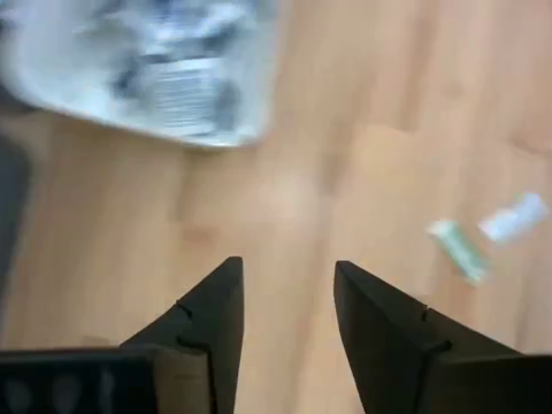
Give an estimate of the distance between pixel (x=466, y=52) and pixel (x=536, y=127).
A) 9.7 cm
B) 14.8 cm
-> A) 9.7 cm
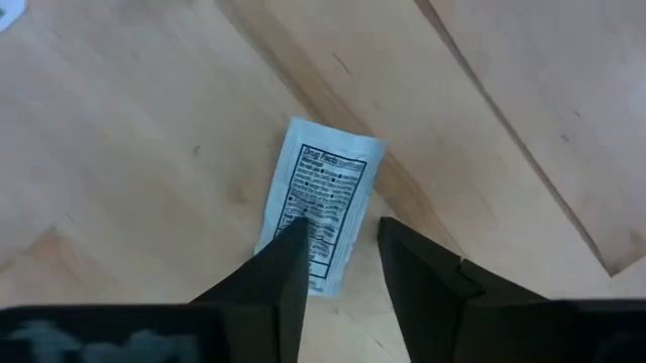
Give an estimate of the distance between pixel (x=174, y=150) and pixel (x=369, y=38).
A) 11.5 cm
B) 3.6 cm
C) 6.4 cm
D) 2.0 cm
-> C) 6.4 cm
